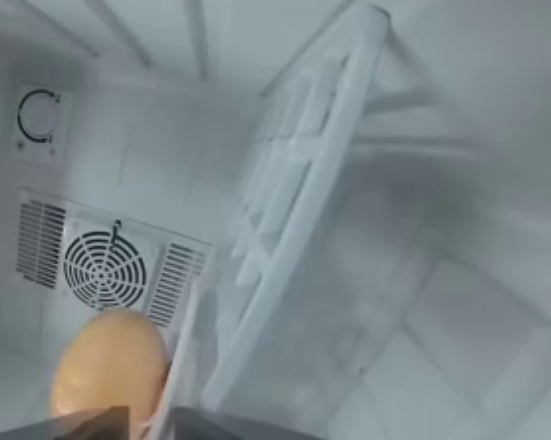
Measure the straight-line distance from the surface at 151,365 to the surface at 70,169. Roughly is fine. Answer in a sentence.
The actual distance between the surface at 151,365 and the surface at 70,169 is close to 18 centimetres.
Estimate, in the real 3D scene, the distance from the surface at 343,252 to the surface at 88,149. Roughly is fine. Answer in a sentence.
The surface at 343,252 and the surface at 88,149 are 23 centimetres apart.
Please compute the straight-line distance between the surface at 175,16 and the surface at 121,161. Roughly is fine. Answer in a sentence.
The vector from the surface at 175,16 to the surface at 121,161 has a length of 15 centimetres.
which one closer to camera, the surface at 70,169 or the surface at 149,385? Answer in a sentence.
Of the surface at 70,169 and the surface at 149,385, the lower depth value goes to the surface at 149,385.
